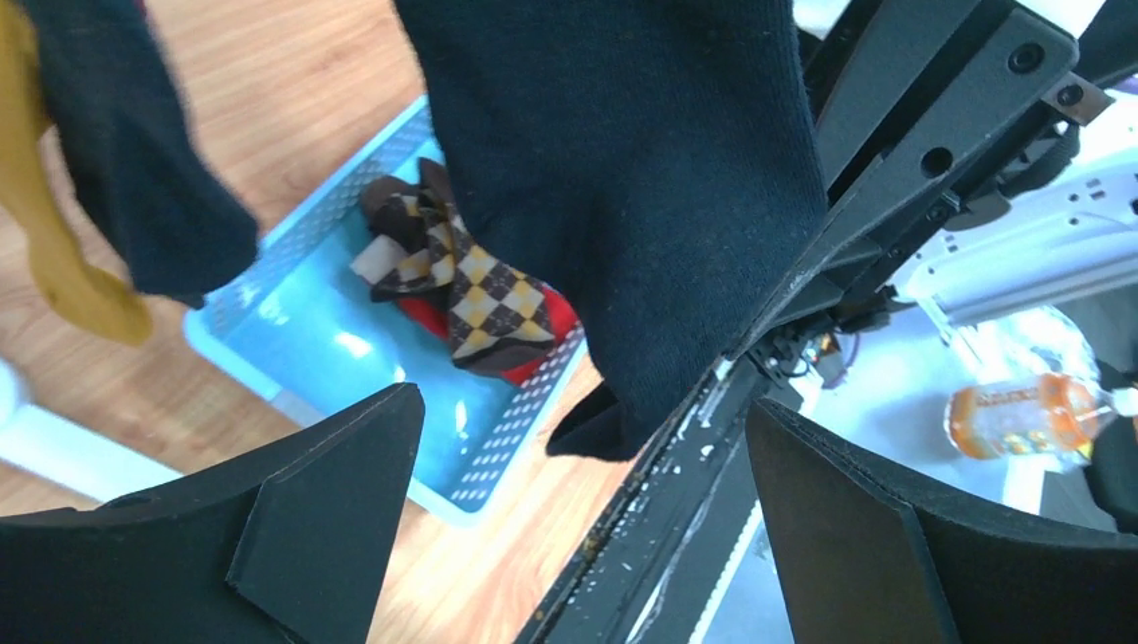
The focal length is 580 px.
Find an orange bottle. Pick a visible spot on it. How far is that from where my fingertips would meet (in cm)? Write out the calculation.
Where the fingertips would meet: at (576, 400), depth ≈ 14.9 cm
Orange bottle: at (1036, 415), depth ≈ 71.8 cm
Ahead = object depth - fingertip depth = 71.8 - 14.9 = 56.9 cm
Right of the fingertips ≈ 57.5 cm
Down from the fingertips ≈ 9.1 cm
Distance = √(ahead² + right² + down²) = √(56.9² + 57.5² + 9.1²) = 81.4 cm
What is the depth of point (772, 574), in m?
0.578
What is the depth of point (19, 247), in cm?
34.9
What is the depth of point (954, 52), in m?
0.164
